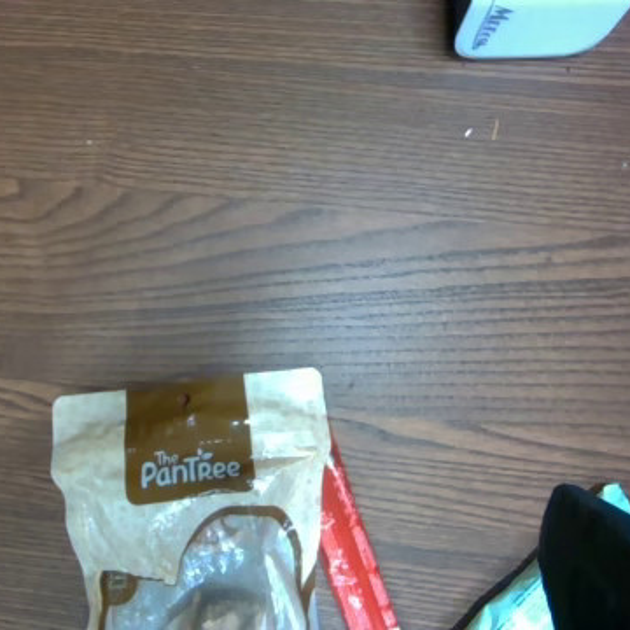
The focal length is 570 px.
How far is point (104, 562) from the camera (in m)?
0.317
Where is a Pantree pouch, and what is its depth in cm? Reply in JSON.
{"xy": [188, 462], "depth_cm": 30.7}
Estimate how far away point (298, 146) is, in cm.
35.0
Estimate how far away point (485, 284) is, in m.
0.338
